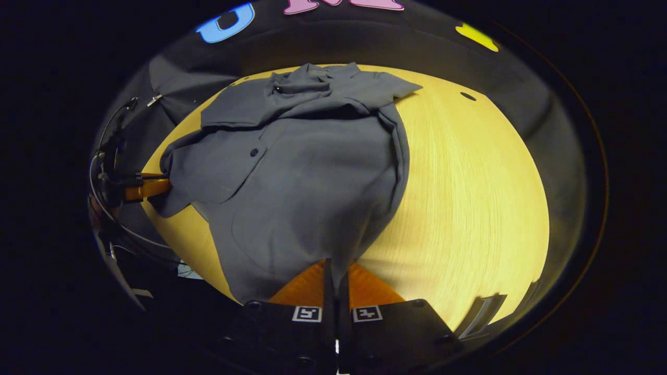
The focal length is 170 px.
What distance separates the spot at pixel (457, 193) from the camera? ~0.160 metres.
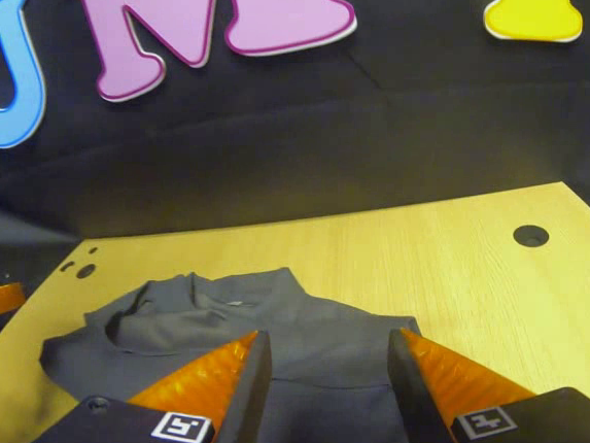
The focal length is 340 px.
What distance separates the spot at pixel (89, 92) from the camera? ~0.381 metres.
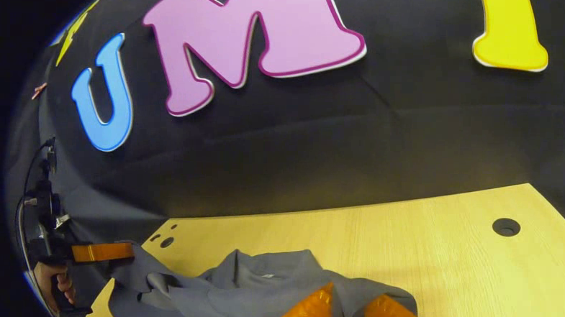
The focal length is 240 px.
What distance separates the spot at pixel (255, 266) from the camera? ~0.382 metres.
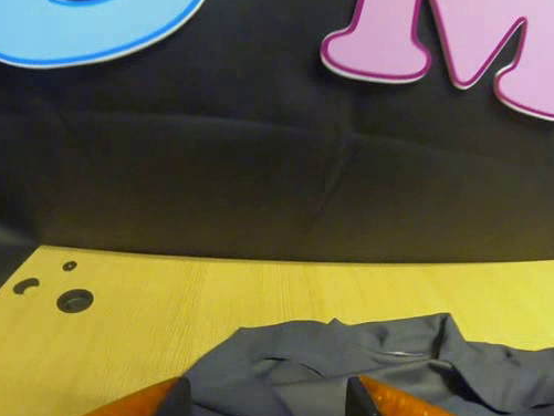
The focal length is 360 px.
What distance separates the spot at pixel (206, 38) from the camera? ~0.272 metres.
